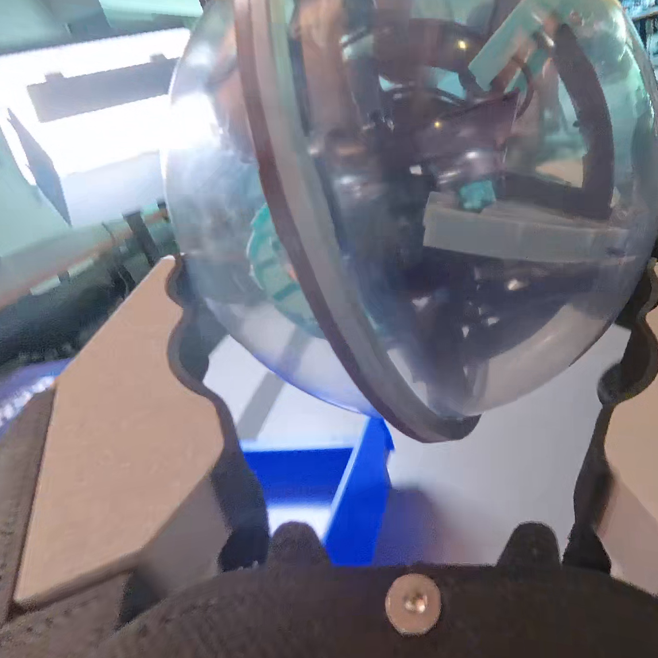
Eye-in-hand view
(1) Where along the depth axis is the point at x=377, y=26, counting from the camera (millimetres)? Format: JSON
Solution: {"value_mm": 90}
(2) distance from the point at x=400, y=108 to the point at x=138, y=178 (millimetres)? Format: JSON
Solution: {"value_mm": 762}
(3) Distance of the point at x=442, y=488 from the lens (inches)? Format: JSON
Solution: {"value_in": 17.7}
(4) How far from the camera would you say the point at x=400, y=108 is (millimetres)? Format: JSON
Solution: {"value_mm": 91}
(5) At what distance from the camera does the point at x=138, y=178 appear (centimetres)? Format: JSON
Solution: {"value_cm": 76.6}
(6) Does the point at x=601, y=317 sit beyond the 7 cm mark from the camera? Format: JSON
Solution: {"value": true}
